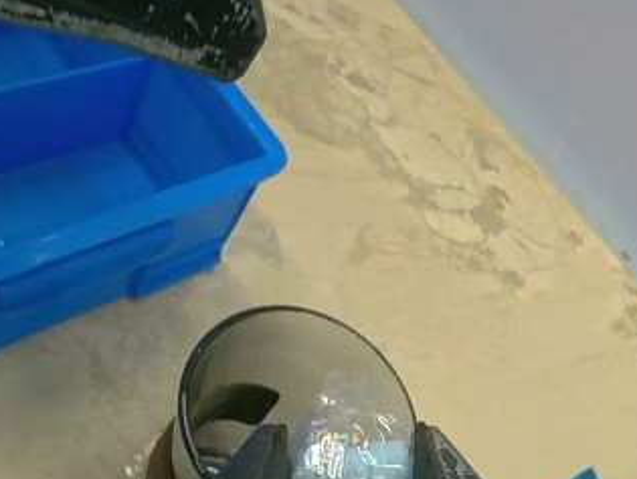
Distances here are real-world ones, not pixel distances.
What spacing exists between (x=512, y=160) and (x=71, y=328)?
13.55 inches

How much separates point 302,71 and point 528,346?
0.746ft

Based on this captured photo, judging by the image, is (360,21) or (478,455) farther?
(360,21)

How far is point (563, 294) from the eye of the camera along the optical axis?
1.687 feet

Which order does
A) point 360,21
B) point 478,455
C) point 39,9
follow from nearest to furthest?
point 39,9 → point 478,455 → point 360,21

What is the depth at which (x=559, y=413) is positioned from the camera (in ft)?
1.480

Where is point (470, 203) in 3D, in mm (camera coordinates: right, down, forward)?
(100, -23, 528)

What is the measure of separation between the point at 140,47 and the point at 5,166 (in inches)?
10.84

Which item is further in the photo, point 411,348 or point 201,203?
point 411,348

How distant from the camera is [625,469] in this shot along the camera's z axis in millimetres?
446

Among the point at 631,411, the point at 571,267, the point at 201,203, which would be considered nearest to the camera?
the point at 201,203

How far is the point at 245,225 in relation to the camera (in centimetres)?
43.7

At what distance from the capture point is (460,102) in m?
0.589

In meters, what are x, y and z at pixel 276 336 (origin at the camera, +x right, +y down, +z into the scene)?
(-0.015, 0.034, 0.276)

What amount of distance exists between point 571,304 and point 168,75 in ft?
0.957

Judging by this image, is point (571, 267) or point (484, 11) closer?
point (571, 267)

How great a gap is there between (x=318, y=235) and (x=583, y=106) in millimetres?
256

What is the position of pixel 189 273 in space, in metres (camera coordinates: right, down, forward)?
(-0.063, 0.018, 0.394)

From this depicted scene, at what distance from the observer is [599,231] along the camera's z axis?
59.8 cm

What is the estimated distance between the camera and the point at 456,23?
63.9 centimetres

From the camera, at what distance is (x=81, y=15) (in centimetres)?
12.7

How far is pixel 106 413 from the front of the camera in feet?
1.123
